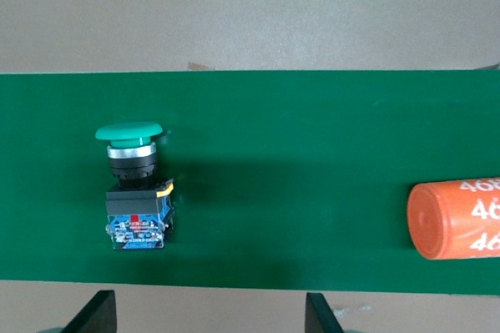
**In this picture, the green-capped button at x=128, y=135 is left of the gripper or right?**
left

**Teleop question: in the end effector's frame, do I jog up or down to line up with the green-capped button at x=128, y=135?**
up

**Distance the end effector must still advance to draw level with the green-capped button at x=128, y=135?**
approximately 1.6 inches

